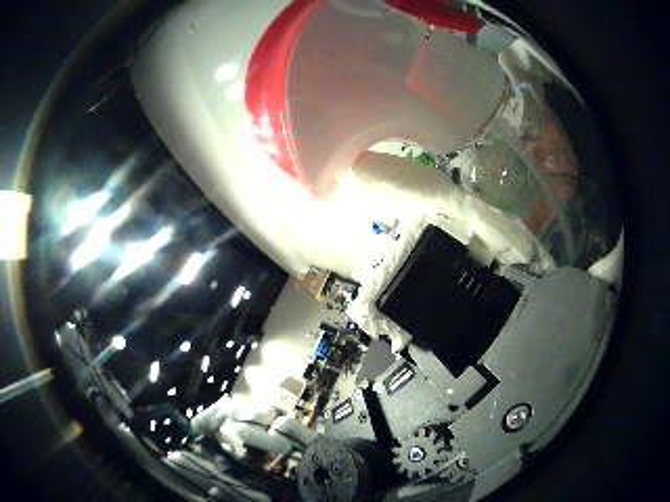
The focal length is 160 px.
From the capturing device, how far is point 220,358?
3.892 metres

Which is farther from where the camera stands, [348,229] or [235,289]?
[235,289]

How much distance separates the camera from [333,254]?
1932mm

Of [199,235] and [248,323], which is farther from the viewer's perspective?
[248,323]

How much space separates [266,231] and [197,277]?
7.340 feet

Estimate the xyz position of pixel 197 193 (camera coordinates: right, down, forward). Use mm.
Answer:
(-2695, -1101, 2410)

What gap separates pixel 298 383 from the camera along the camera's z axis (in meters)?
4.565

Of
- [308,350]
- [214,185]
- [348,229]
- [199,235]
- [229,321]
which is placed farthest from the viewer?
[308,350]

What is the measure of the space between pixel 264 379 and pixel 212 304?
3851 millimetres

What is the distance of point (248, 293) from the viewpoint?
185.77 inches

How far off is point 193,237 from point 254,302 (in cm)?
336.1

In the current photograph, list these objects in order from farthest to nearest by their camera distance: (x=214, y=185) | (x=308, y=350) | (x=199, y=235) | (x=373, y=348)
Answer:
(x=308, y=350), (x=199, y=235), (x=214, y=185), (x=373, y=348)

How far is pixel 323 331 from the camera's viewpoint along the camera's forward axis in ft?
16.828

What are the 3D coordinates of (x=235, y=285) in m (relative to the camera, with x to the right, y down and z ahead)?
(-2.889, 1.079, 4.135)

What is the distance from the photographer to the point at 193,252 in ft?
8.831

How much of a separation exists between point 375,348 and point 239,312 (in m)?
5.361

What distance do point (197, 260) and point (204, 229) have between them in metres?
0.834

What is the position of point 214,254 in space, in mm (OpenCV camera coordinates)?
(-2859, 126, 3239)

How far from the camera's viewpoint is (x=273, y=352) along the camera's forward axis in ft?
17.623

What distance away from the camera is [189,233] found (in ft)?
8.186

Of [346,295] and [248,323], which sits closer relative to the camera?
[346,295]

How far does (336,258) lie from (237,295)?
3.561 metres

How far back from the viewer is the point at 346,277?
2.661m
